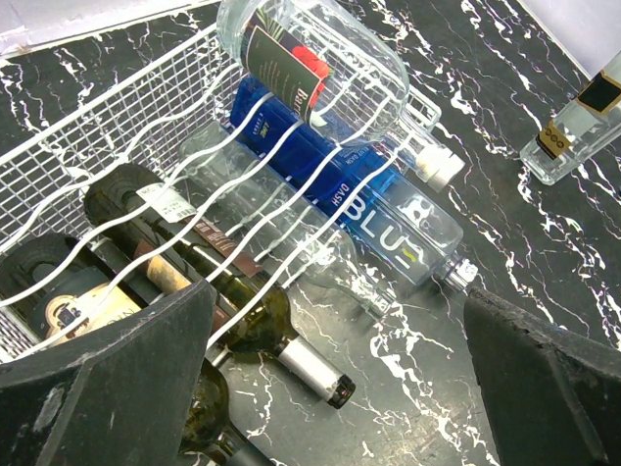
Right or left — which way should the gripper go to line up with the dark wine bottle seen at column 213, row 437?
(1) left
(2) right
1
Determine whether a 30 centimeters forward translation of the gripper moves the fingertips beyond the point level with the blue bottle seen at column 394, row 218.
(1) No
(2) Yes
2
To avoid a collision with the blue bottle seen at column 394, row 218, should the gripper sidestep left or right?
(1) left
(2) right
1
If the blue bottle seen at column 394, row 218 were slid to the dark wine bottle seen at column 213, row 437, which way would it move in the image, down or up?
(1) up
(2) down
2
